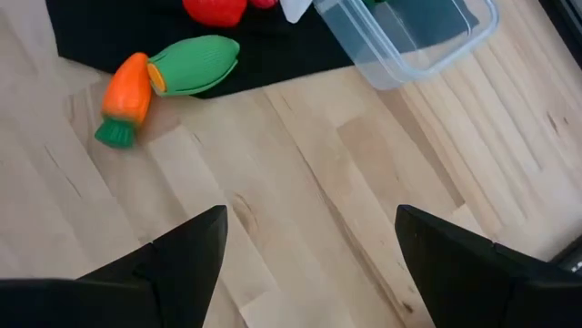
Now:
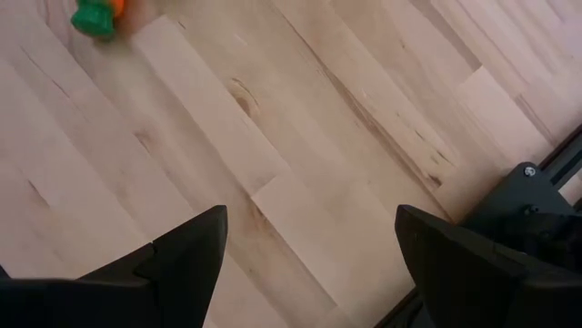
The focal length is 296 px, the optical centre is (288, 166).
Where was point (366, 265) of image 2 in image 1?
out of view
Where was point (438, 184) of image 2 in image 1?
[410, 311]
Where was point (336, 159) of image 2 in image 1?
[321, 281]
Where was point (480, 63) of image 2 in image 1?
[464, 200]
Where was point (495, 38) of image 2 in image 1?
[480, 177]
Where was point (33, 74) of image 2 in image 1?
[50, 169]
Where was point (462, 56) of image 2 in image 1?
[448, 192]
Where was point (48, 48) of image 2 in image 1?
[68, 145]
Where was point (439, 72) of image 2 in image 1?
[426, 205]
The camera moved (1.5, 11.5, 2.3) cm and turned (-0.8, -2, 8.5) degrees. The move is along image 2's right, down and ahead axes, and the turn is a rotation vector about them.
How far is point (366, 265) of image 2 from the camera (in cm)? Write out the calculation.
Same point in image 1: out of view, so can't triangulate
Estimated depth ≈ 27.5 cm
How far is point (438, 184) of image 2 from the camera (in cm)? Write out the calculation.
Same point in image 1: (410, 311)
Lens distortion: small
With the camera's turn undone = (410, 311) rotated by (0.8, 2, -8.5) degrees = (442, 288)
Shift in y = 288 - 184 = 104 px
Pixels from centre = 288 - 166 = 122 px
Depth = (focal length * move down - pixels from centre * move ahead) / shift = (296 * 11.5 - 122 * 2.3) / 104 = (3404 - 280.6) / 104 = 3123.4 / 104 = 30.0 cm
